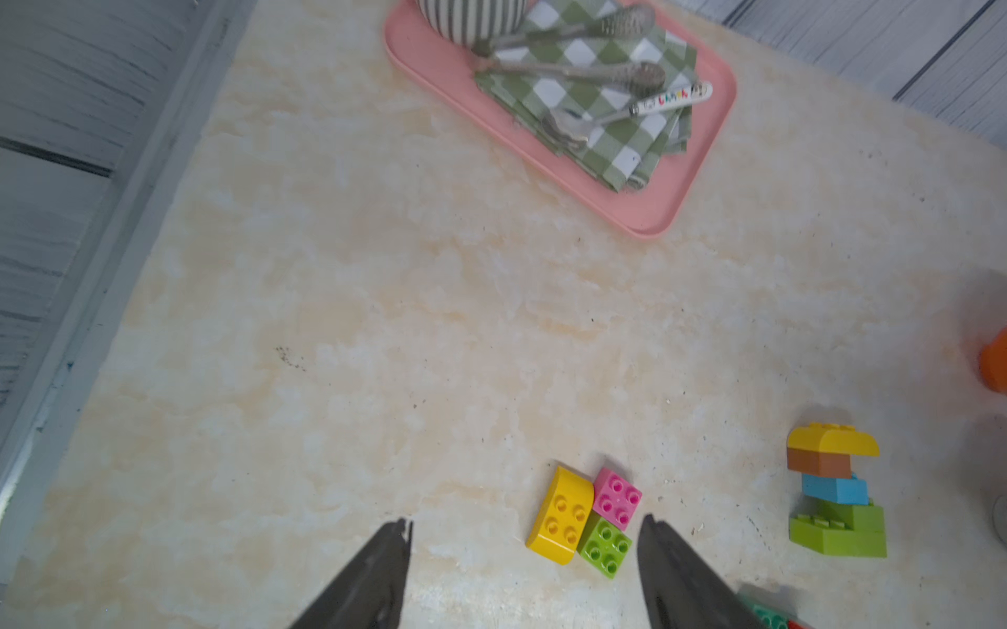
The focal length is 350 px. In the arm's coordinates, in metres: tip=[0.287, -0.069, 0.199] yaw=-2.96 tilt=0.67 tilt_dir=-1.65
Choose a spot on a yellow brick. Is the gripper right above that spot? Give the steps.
Yellow brick: at (564, 512)
Spot straight below the gripper: (467, 446)
Error right in the picture ≈ 0.072 m
Error up in the picture ≈ -0.045 m
Picture right, in the arm's axes = (cos(yaw), sin(yaw)) = (cos(-2.96), sin(-2.96)) = (-0.984, -0.181)
Picture up, in the arm's axes = (-sin(yaw), cos(yaw)) = (0.181, -0.984)
Move = error right × picture right + error up × picture up = 0.072 × (-0.984, -0.181) + (-0.045) × (0.181, -0.984) = (-0.079, 0.031) m
Target = tip + move = (0.287, -0.069) + (-0.079, 0.031) = (0.208, -0.038) m
Length of the move = √((-0.079)² + 0.031²) = 0.085 m
Lined up (within 0.02 m)? 0.085 ≥ 0.02, so no
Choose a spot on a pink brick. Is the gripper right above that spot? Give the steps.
Pink brick: at (617, 496)
Spot straight below the gripper: (467, 446)
Error right in the picture ≈ 0.114 m
Error up in the picture ≈ -0.036 m
Picture right, in the arm's axes = (cos(yaw), sin(yaw)) = (cos(-2.96), sin(-2.96)) = (-0.984, -0.181)
Picture up, in the arm's axes = (-sin(yaw), cos(yaw)) = (0.181, -0.984)
Move = error right × picture right + error up × picture up = 0.114 × (-0.984, -0.181) + (-0.036) × (0.181, -0.984) = (-0.119, 0.015) m
Target = tip + move = (0.287, -0.069) + (-0.119, 0.015) = (0.168, -0.054) m
Length of the move = √((-0.119)² + 0.015²) = 0.120 m
Lined up (within 0.02 m)? 0.120 ≥ 0.02, so no
